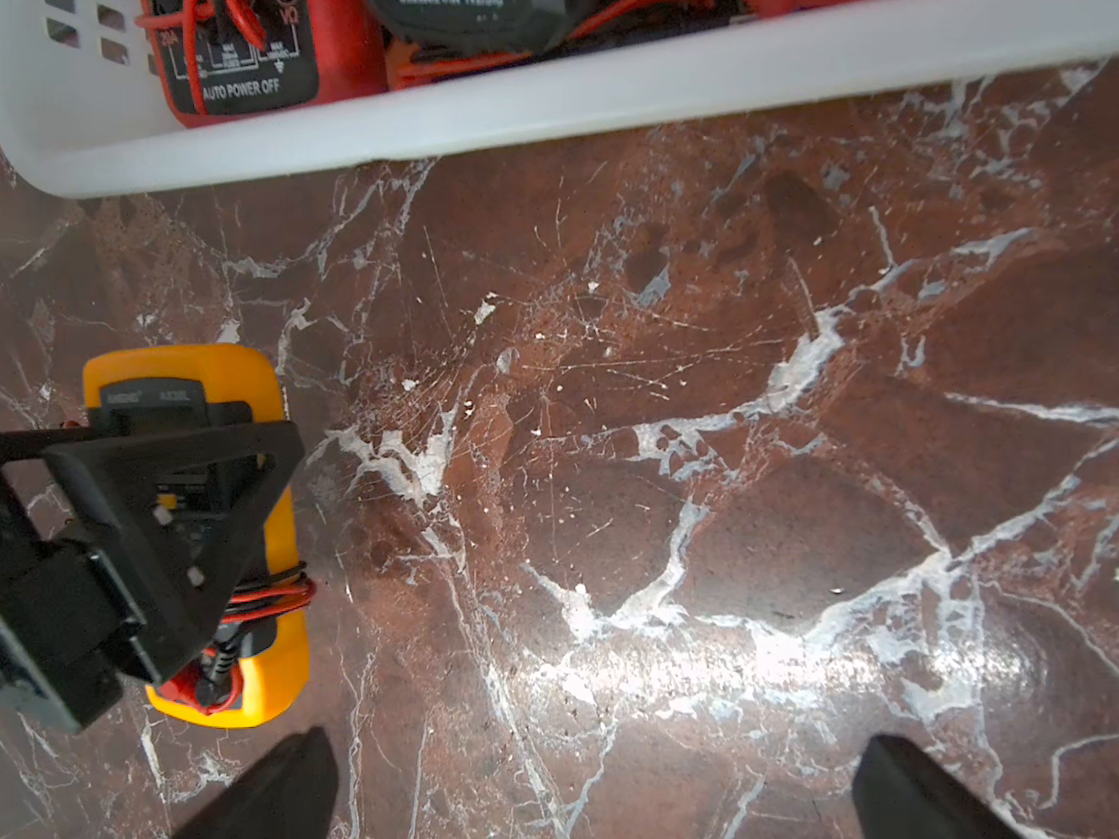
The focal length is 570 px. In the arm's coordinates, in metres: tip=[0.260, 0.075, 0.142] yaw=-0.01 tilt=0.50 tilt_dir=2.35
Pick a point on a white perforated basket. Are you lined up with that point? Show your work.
White perforated basket: at (675, 89)
Going straight down, the gripper lands at: (722, 530)
Offset right in the image: about 0.004 m
Offset up in the image: about 0.109 m
Image right, in the arm's axes = (cos(yaw), sin(yaw)) = (cos(-0.01), sin(-0.01)) = (1.000, -0.010)
Image up, in the arm's axes = (-sin(yaw), cos(yaw)) = (0.010, 1.000)
Move = offset right * image right + offset up * image up = 0.004 * (1.000, -0.010) + 0.109 * (0.010, 1.000) = (0.005, 0.109) m
Target = tip + move = (0.260, 0.075) + (0.005, 0.109) = (0.265, 0.184) m
Length of the move = sqrt(0.005^2 + 0.109^2) = 0.109 m
Lined up (within 0.02 m)? 0.109 >= 0.02, so no
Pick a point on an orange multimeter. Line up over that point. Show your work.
Orange multimeter: at (184, 375)
Going straight down, the gripper lands at: (722, 530)
Offset right in the image: about -0.182 m
Offset up in the image: about 0.054 m
Image right, in the arm's axes = (cos(yaw), sin(yaw)) = (cos(-0.01), sin(-0.01)) = (1.000, -0.010)
Image up, in the arm's axes = (-sin(yaw), cos(yaw)) = (0.010, 1.000)
Move = offset right * image right + offset up * image up = -0.182 * (1.000, -0.010) + 0.054 * (0.010, 1.000) = (-0.181, 0.056) m
Target = tip + move = (0.260, 0.075) + (-0.181, 0.056) = (0.079, 0.131) m
Length of the move = sqrt((-0.181)^2 + 0.056^2) = 0.189 m
Lined up to begin with (within 0.02 m)? 0.189 >= 0.02, so no
